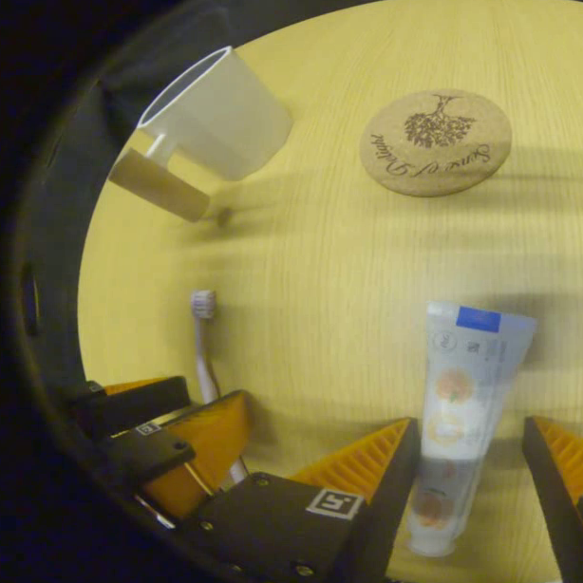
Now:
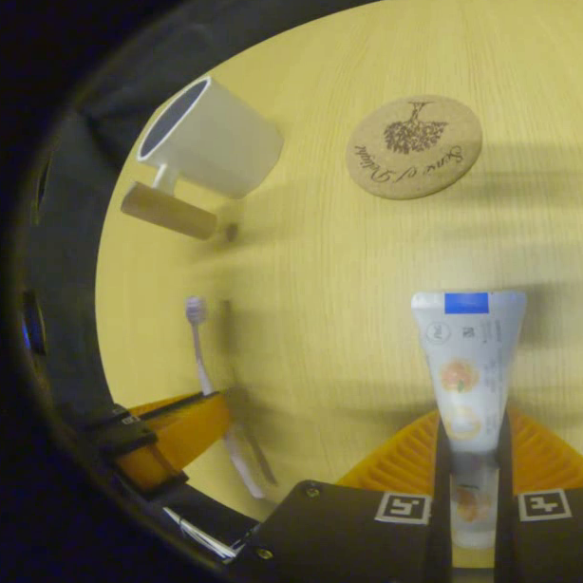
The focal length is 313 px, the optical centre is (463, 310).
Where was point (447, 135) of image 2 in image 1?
[475, 132]
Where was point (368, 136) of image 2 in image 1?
[387, 125]
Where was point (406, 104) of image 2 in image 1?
[432, 97]
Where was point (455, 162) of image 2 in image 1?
[481, 161]
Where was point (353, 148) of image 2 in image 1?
[369, 137]
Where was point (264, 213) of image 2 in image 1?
[262, 199]
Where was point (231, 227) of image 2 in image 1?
[223, 211]
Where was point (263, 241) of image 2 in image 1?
[258, 231]
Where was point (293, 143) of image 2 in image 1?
[305, 127]
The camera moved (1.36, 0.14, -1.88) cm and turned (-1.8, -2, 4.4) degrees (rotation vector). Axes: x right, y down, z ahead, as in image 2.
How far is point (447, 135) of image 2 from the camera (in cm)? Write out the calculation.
In image 1: (475, 132)
Lens distortion: too large to triangulate
Estimated depth ~ 19.4 cm
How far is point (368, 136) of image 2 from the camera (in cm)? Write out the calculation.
In image 1: (387, 125)
Lens distortion: too large to triangulate
Estimated depth ~ 19.8 cm
